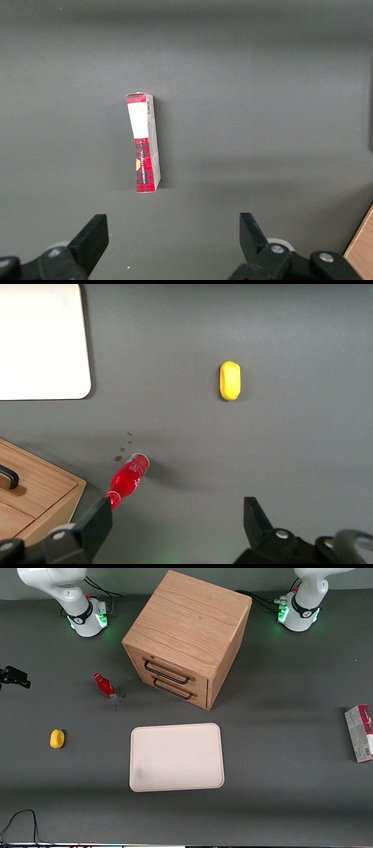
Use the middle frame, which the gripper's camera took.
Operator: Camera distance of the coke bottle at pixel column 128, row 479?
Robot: 45 centimeters
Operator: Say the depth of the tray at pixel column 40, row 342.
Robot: 51 centimeters
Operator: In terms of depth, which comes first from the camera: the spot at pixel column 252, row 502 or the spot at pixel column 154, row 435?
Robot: the spot at pixel column 252, row 502
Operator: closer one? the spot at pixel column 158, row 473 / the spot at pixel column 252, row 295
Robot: the spot at pixel column 252, row 295
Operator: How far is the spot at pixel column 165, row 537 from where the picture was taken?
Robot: 62 centimeters
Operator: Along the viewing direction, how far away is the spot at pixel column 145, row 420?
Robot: 54 centimeters
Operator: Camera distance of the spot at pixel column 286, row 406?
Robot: 52 centimeters
